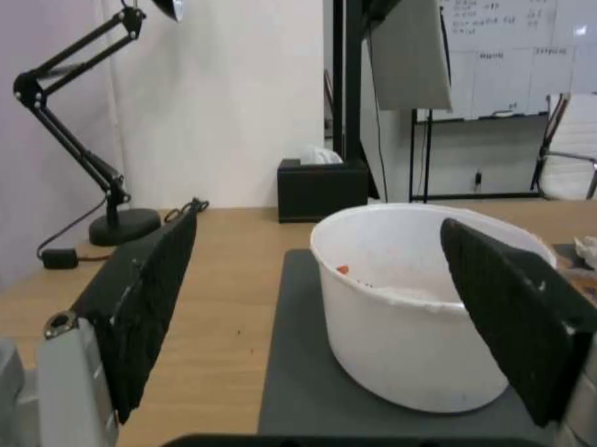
Q: Which is the more faraway one, the point at (153, 78) or the point at (562, 115)?
A: the point at (562, 115)
Q: Give me the depth of the point at (515, 49).
A: approx. 265.5 centimetres
Q: Which has the larger distance to the camera, the point at (330, 426) or the point at (116, 151)?
A: the point at (116, 151)
Q: Estimate how far from the lens the point at (266, 110) is.
A: approx. 79.8 centimetres
Q: Tell me how far into the scene the point at (384, 180) sits, measured from the camera.
A: approx. 279.3 centimetres
Q: Please compute the straight-line distance between the point at (384, 180) and the point at (515, 49).
A: approx. 132.2 centimetres
Q: Work out how far the point at (330, 426) is from the point at (116, 151).
A: approx. 77.1 centimetres
